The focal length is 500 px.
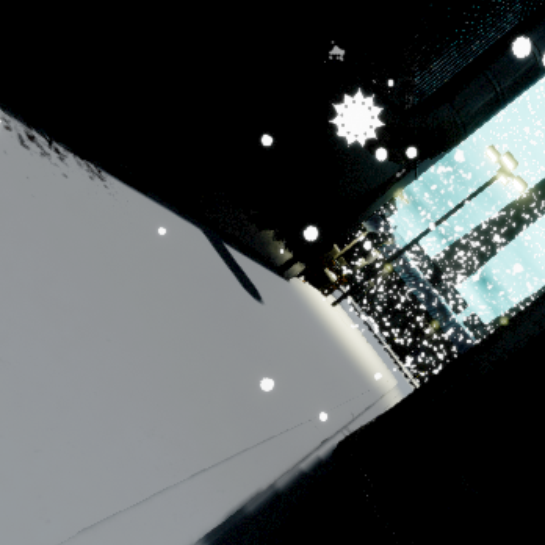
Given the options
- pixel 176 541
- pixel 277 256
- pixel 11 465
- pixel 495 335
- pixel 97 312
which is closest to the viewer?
pixel 11 465

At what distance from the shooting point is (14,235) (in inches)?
152

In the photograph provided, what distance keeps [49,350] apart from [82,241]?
69.2 inches

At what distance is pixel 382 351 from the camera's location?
37.6m

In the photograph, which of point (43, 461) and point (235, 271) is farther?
point (235, 271)

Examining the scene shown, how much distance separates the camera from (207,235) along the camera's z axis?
9.79 meters

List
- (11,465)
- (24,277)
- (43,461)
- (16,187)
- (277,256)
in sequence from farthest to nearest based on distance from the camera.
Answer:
(277,256) > (16,187) > (24,277) > (43,461) > (11,465)

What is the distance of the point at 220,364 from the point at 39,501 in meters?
3.18

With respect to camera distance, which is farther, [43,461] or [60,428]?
[60,428]

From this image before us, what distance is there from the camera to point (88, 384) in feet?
10.6

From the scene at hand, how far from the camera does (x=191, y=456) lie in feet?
11.7

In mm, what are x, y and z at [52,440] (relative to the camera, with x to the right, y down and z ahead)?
(-1111, 872, 2634)

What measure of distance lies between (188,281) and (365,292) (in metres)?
57.1

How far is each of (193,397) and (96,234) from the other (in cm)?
194

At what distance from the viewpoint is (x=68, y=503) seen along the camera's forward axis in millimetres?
2393

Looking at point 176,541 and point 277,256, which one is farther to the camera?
point 277,256

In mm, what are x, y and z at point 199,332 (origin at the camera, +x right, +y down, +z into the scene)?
(-778, 685, 5602)

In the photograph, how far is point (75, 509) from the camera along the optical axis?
240cm

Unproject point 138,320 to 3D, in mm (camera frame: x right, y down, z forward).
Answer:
(-1141, 438, 4512)

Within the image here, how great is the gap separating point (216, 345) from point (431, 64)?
7790mm

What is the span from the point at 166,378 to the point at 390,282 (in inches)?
2340

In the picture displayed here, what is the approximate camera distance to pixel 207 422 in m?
4.16

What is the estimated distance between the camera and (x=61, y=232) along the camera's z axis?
179 inches
